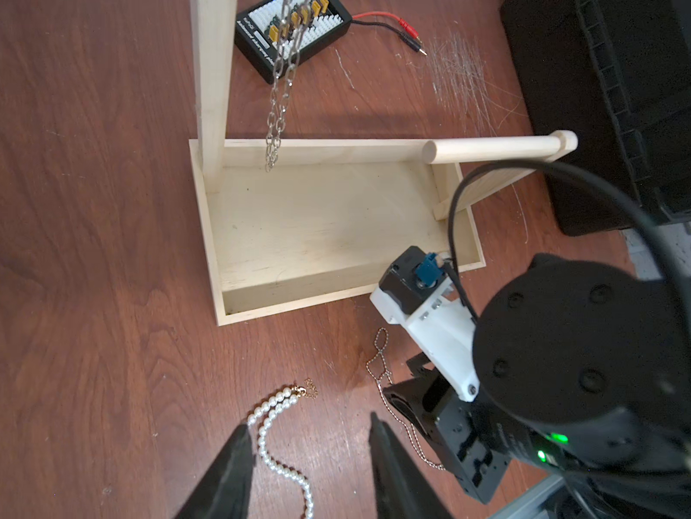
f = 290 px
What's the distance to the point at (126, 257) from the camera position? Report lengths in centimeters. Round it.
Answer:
Approximately 23 centimeters.
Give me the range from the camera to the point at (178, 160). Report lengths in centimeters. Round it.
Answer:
Depth: 27 centimeters.
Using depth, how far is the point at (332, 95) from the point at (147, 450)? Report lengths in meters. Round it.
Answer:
My estimate is 0.39 meters.
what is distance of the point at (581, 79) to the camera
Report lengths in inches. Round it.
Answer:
The camera is 18 inches from the point at (581, 79).
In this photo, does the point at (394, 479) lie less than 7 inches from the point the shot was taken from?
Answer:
Yes
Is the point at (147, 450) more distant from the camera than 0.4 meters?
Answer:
No
